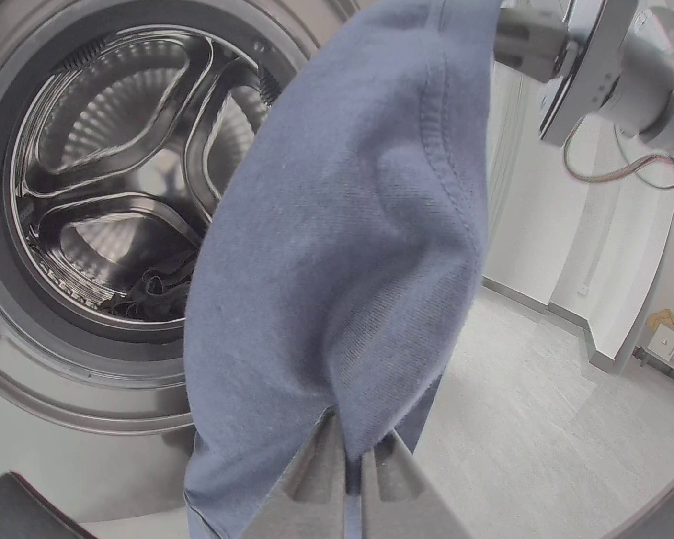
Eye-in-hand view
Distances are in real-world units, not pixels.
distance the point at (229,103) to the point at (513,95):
213.6 cm
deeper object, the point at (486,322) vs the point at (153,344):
The point at (486,322)
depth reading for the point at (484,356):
93.9 cm
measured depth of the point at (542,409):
63.8 cm
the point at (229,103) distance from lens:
38.1 cm
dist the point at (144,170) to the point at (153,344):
28.9 cm
